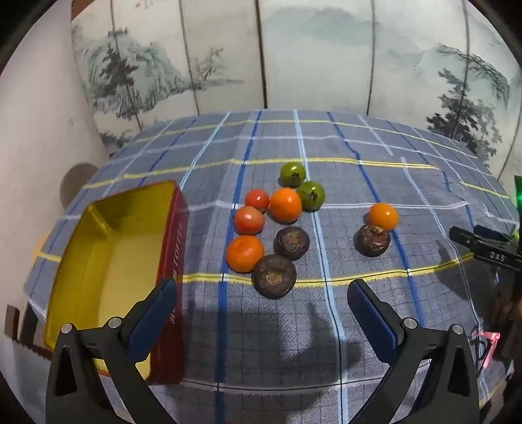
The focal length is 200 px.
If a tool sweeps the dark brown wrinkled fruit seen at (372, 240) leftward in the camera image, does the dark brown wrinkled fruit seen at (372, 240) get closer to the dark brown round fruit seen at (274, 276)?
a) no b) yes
b)
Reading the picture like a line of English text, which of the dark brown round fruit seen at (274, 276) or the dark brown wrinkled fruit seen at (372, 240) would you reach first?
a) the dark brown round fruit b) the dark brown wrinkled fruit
a)
